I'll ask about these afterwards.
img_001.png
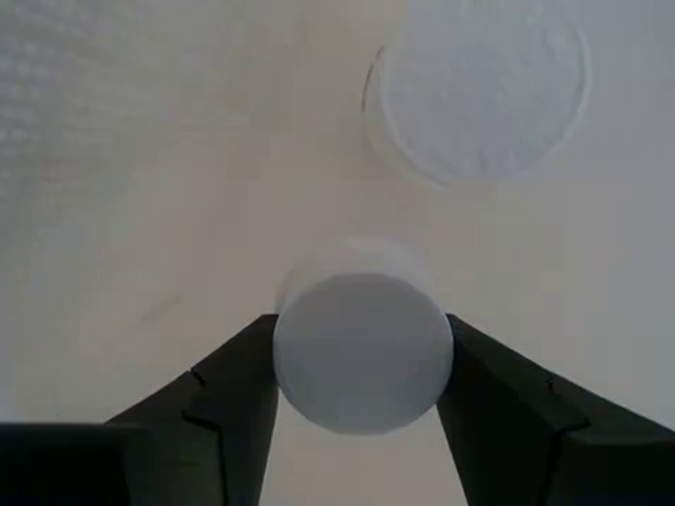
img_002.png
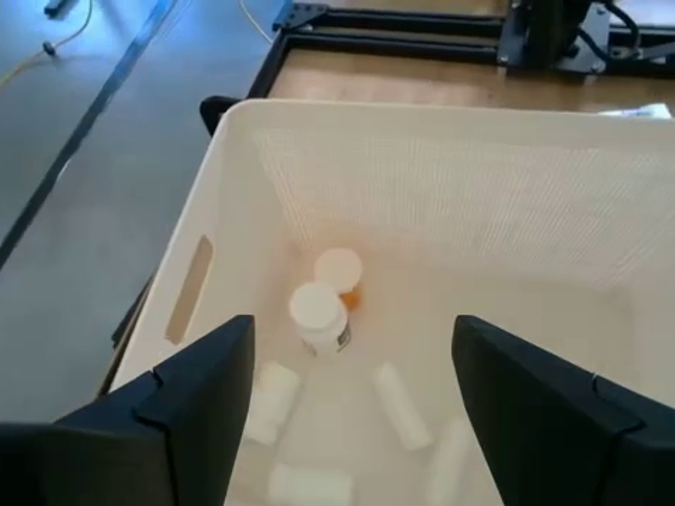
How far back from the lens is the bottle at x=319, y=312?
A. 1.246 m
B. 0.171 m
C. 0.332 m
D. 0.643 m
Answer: C
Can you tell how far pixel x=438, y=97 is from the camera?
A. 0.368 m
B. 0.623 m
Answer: B
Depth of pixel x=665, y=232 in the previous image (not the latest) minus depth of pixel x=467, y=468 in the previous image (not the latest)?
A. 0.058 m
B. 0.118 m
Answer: B
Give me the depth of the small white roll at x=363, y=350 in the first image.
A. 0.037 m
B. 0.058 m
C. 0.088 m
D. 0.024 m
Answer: C
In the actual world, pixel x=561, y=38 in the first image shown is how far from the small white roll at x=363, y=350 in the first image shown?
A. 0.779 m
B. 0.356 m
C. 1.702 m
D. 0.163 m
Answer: D
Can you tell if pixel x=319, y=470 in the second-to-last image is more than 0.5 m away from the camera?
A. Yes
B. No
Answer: B
